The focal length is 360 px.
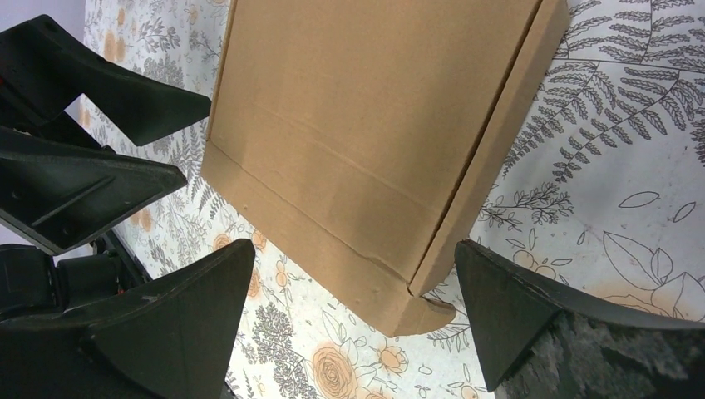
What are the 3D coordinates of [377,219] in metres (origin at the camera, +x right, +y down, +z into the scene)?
(0.010, 0.007, 0.168)

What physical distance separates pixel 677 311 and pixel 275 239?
19.0 cm

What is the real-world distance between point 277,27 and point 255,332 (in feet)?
0.76

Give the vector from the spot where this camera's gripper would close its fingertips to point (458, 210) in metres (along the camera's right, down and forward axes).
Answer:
(0.042, -0.015, -0.004)

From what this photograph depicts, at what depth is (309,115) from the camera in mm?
196

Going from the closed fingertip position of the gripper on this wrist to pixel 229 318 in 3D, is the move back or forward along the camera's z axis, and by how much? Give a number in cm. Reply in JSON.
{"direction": "back", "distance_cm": 2.7}

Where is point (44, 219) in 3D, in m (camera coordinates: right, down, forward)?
(-0.169, 0.009, 0.193)

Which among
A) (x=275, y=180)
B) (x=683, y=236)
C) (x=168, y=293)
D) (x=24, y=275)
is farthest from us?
(x=24, y=275)

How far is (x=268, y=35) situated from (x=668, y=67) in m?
0.19

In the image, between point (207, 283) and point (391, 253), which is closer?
point (207, 283)

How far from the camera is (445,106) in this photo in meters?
0.14

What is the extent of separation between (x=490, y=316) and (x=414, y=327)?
65mm

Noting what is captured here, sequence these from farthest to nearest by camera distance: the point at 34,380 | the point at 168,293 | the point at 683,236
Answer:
1. the point at 683,236
2. the point at 168,293
3. the point at 34,380

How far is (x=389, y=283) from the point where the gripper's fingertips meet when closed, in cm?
3.1

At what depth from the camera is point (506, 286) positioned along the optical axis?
10.0cm

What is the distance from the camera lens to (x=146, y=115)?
0.900 feet

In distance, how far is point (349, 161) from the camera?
177 millimetres

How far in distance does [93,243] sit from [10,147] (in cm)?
40.6

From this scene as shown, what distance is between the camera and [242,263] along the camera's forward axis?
0.449 ft

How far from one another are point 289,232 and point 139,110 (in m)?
0.17

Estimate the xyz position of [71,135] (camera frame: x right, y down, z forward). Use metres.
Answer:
(-0.202, -0.048, 0.252)

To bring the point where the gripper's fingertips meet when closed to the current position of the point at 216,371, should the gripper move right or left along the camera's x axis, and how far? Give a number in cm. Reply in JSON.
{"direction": "left", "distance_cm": 4.3}

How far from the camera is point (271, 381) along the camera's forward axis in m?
0.29

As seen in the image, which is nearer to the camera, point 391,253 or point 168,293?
point 168,293

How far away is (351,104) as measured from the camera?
0.17 metres

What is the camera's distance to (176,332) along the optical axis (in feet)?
0.29

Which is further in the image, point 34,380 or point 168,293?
point 168,293
